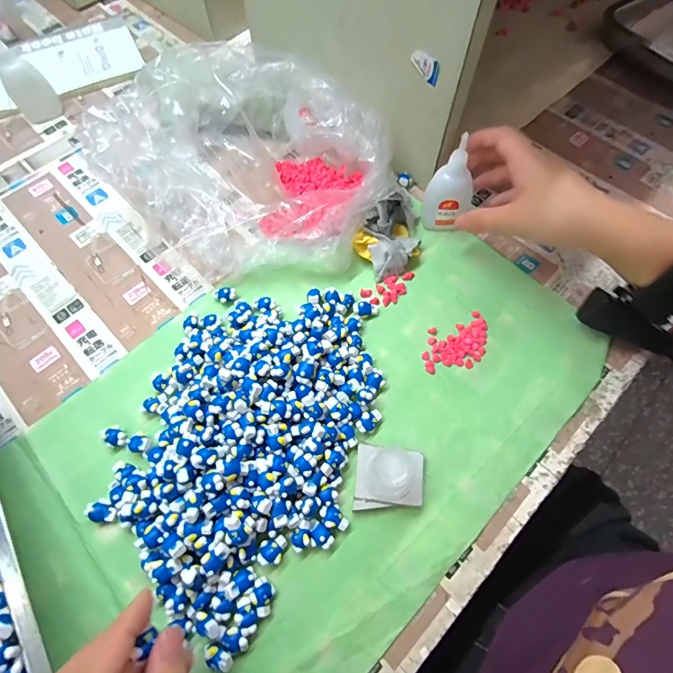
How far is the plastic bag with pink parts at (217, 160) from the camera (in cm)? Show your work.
Edge pixels: (81, 152), (390, 152)
Real span ≈ 29.7 cm
Apparent span = 390 − 81 = 309 px
Focal length ≈ 400 px
Distance = focal length × real span / apparent span = 400 × 29.7 / 309 = 38.4 cm
